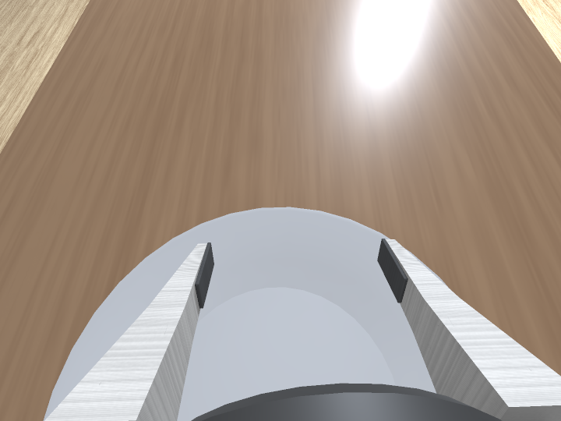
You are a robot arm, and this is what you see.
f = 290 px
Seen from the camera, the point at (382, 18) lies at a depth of 35.5 centimeters.
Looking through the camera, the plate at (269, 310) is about 19.8 centimeters away.
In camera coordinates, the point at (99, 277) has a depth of 22.2 centimeters.
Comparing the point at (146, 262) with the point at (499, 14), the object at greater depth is the point at (499, 14).
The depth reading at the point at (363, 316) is 19.1 centimeters.
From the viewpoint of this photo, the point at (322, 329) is 19.0 centimeters away.
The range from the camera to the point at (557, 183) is 23.3 centimeters.
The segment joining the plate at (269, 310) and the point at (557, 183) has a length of 24.7 centimeters.
